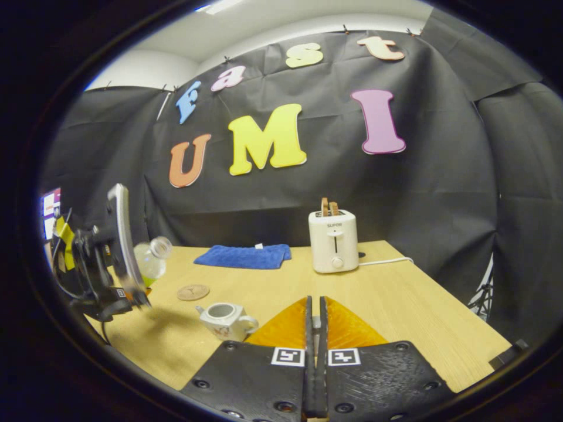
Q: Is point column 316, row 228 at a shallower depth than point column 355, row 101?
A) No B) Yes
A: B) Yes
Q: Find out if point column 216, row 179 is farther than 100 centimetres from the camera
A) Yes B) No
A: B) No
Q: Does the camera see point column 339, row 76 from a shorter distance than point column 204, row 116?
A) No B) Yes
A: B) Yes
Q: Please tell me the depth of point column 377, row 296 as seen from the camera.
A) 30.2 centimetres B) 19.5 centimetres
A: A) 30.2 centimetres
Q: How far are point column 216, row 179 and point column 204, row 116 from each other?
A) 99.4 centimetres B) 208.5 centimetres C) 22.6 centimetres D) 47.4 centimetres
A: D) 47.4 centimetres
